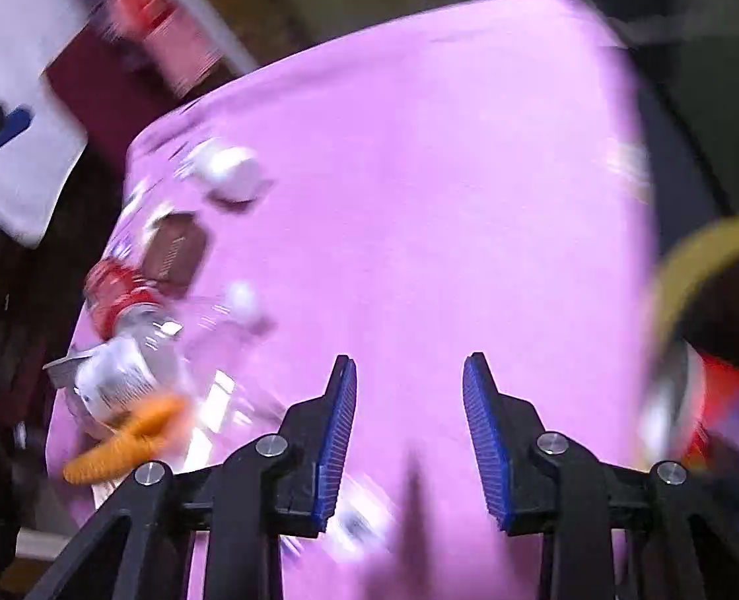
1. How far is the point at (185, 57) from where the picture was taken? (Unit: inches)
Approximately 44.1 in
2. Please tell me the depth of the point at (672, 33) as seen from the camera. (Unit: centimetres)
Approximately 66.4 cm
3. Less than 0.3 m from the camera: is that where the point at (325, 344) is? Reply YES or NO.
YES
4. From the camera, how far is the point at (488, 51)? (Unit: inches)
Approximately 10.9 in
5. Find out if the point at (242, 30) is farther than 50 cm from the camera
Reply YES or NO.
YES
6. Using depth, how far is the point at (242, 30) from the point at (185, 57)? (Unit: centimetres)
Approximately 26.5 cm
